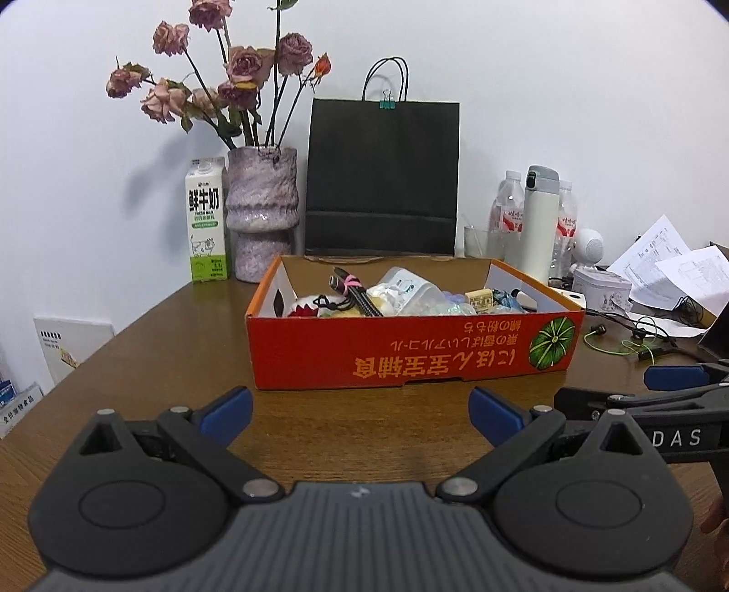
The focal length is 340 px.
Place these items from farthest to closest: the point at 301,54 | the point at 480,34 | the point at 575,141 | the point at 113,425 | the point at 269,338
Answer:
the point at 575,141, the point at 480,34, the point at 301,54, the point at 269,338, the point at 113,425

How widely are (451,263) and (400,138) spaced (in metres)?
0.228

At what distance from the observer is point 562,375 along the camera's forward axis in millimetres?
317

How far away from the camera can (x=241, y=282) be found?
1.951 ft

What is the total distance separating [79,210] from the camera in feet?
2.131

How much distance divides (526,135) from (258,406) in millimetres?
709

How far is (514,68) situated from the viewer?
1.787ft

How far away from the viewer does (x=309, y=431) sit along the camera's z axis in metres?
0.244

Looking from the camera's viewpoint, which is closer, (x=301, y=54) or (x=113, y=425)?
(x=113, y=425)

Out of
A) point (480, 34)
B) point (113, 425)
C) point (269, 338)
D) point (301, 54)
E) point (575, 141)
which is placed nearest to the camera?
point (113, 425)

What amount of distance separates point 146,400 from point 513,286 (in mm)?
468

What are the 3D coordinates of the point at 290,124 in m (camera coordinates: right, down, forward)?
(-0.142, -0.361, 0.602)

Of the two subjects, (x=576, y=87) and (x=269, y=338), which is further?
(x=576, y=87)

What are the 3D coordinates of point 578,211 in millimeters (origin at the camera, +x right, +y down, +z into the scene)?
(501, -214, 650)

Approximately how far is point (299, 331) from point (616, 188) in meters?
0.819

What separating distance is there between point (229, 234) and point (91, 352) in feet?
2.134

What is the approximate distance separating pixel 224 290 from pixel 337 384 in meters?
0.352

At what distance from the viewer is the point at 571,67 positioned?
1.728ft

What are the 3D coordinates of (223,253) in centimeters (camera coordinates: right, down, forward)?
(-25.8, -9.6, 59.8)

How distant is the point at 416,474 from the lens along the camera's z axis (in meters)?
0.205

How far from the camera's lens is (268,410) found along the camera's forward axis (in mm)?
265

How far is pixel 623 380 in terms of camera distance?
11.70 inches

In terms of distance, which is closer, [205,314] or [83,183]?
[205,314]
